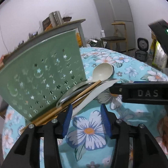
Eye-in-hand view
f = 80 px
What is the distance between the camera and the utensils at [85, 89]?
15.9cm.
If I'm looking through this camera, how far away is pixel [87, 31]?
165.8cm.
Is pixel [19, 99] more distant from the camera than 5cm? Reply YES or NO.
YES.
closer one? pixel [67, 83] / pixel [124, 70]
Pixel [67, 83].
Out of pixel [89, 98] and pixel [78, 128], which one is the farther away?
Pixel [89, 98].
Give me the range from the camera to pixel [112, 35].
149.5cm.
